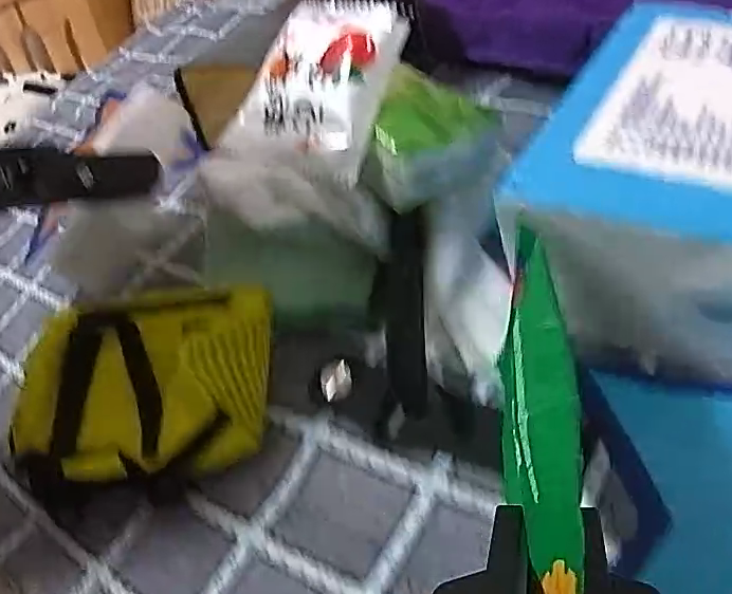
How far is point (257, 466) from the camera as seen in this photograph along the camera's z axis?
8.01 inches

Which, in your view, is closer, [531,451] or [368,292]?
[531,451]

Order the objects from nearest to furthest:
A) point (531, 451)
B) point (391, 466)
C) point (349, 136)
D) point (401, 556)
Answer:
point (531, 451)
point (401, 556)
point (391, 466)
point (349, 136)

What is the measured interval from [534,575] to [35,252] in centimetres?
34.5

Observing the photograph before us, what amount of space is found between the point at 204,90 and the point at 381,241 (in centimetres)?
15.6

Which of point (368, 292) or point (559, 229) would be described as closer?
point (559, 229)

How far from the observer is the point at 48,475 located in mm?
203

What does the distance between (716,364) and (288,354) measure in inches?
5.69

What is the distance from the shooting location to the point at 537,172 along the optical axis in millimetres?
179

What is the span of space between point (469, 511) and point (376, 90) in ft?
0.45

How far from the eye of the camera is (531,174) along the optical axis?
7.05 inches

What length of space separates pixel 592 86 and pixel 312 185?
100mm

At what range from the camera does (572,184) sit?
17.2 centimetres

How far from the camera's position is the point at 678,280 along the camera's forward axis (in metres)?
0.16

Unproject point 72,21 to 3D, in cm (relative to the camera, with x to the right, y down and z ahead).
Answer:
(-54.5, -47.8, 99.7)

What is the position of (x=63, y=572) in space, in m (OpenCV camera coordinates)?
(-0.109, 0.087, 0.192)

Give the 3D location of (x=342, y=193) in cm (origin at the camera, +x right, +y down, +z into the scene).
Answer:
(-0.9, -3.4, 21.6)

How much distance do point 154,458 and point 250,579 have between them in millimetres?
49

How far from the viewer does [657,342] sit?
0.18 metres

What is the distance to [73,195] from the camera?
8.40 inches

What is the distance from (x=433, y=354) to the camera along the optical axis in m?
0.21

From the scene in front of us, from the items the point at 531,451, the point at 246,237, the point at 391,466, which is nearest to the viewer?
the point at 531,451
